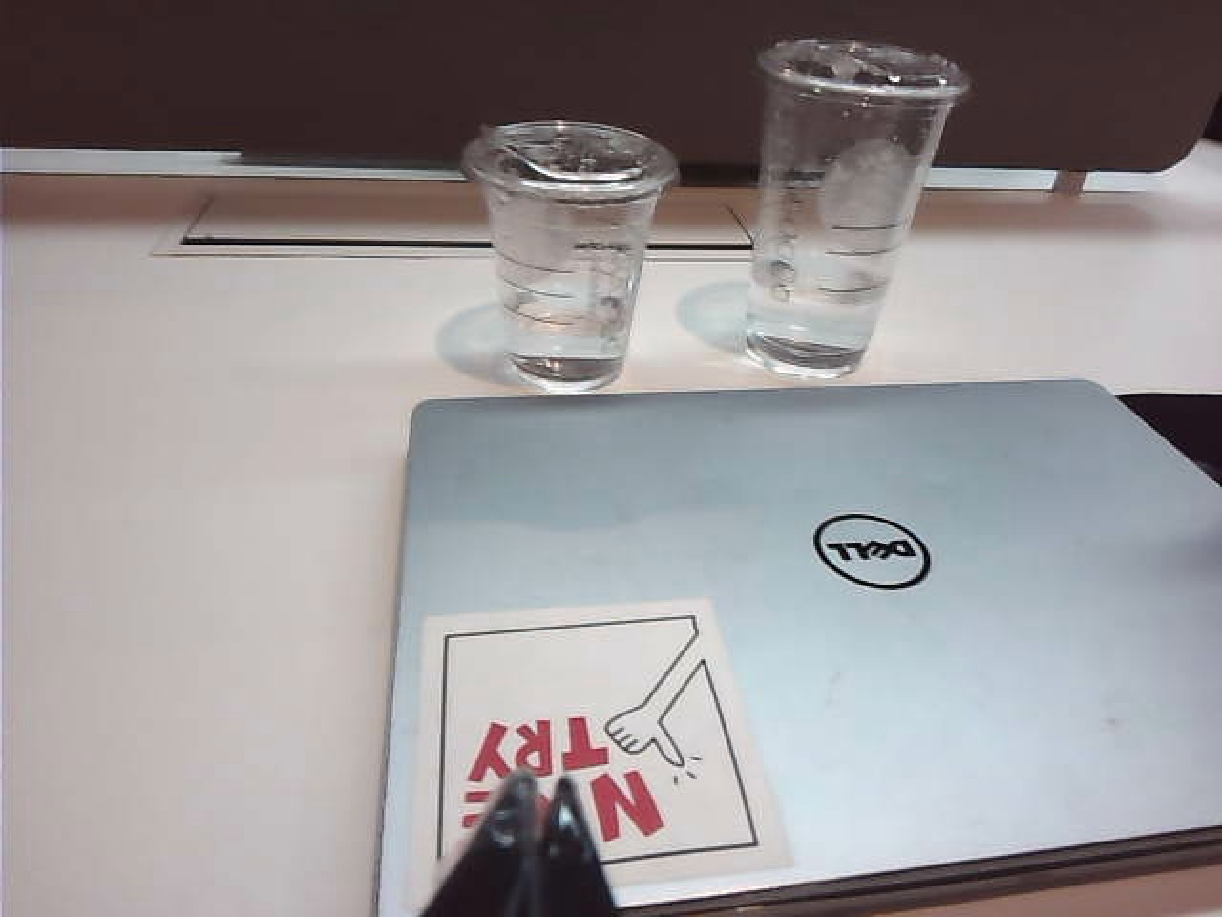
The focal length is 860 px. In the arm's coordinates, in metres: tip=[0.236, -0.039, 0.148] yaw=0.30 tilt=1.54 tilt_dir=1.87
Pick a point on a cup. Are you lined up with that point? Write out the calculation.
Cup: pixel (854, 109)
Going straight down, the gripper lands: below the picture
Gap right in the picture: about 0.103 m
Gap up in the picture: about 0.338 m
Picture right, in the arm's axes = (cos(yaw), sin(yaw)) = (cos(0.30), sin(0.30)) = (0.955, 0.296)
Picture up, in the arm's axes = (-sin(yaw), cos(yaw)) = (-0.296, 0.955)
Move = gap right * picture right + gap up * picture up = 0.103 * (0.955, 0.296) + 0.338 * (-0.296, 0.955) = (-0.002, 0.353) m
Goal = tip + move = (0.236, -0.039) + (-0.002, 0.353) = (0.234, 0.314) m
Length of the move = sqrt((-0.002)^2 + 0.353^2) = 0.353 m
Lined up (within 0.02 m)? 0.353 >= 0.02, so no
